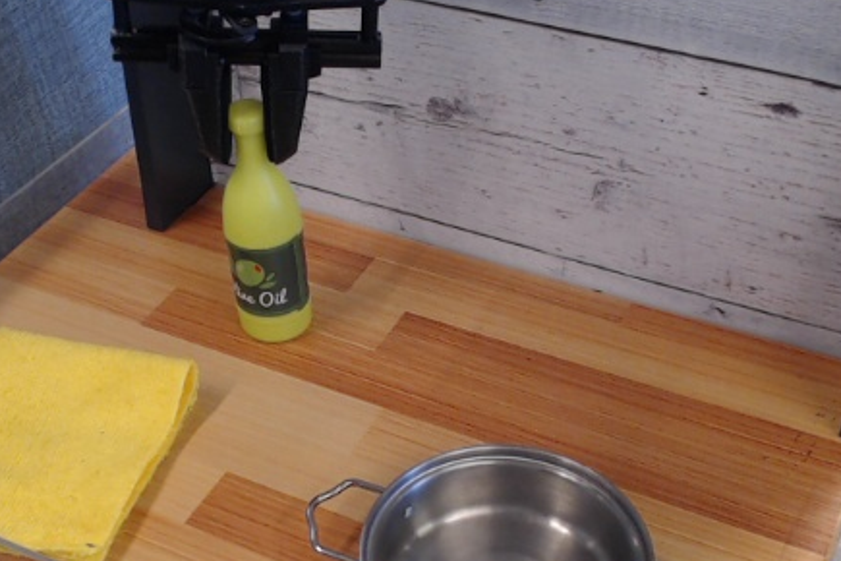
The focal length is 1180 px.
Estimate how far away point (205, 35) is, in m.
0.435
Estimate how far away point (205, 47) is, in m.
0.433
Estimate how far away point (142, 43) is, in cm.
44.1
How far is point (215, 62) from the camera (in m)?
0.437
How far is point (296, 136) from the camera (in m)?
0.464
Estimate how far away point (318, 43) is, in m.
0.442
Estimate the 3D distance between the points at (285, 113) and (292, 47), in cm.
2.8
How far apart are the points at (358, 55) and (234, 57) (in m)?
0.047
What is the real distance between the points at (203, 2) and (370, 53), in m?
0.065
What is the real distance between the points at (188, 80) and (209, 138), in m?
0.027
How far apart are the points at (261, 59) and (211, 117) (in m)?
0.030
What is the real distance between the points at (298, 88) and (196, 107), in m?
0.041
